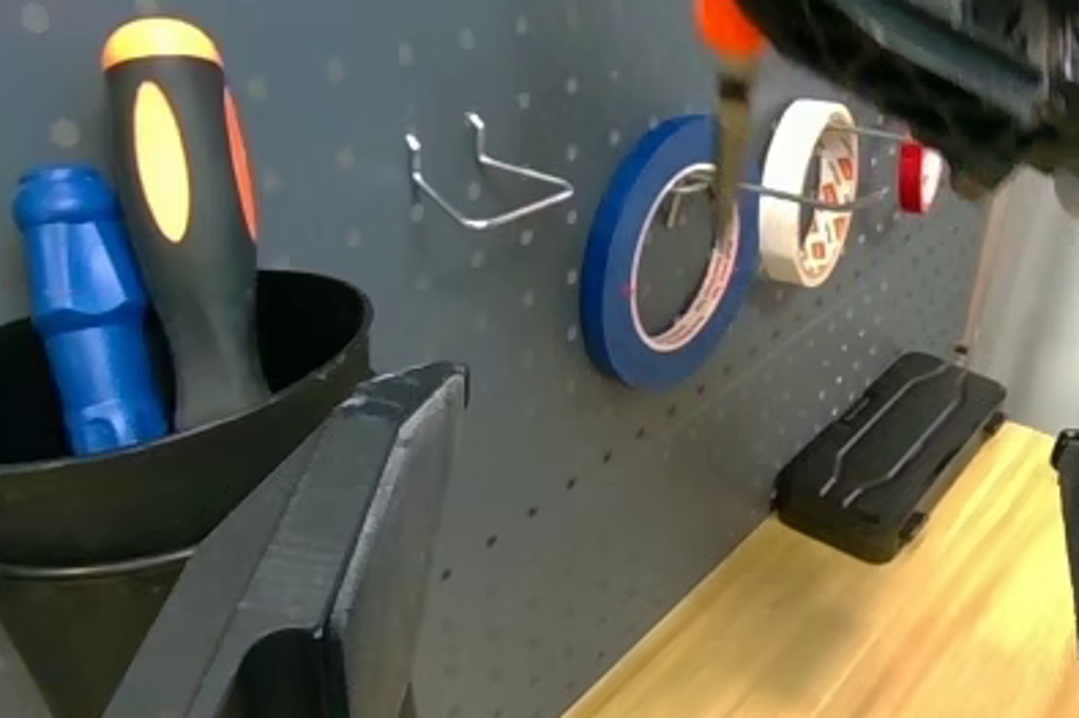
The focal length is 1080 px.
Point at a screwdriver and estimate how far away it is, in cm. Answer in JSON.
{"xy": [187, 187], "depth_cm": 22.0}
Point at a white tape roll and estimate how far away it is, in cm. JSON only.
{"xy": [799, 238], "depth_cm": 50.5}
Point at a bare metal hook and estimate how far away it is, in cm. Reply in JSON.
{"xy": [422, 187], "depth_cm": 32.6}
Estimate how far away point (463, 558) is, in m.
0.389
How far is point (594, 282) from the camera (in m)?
0.403
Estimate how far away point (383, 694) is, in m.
0.096
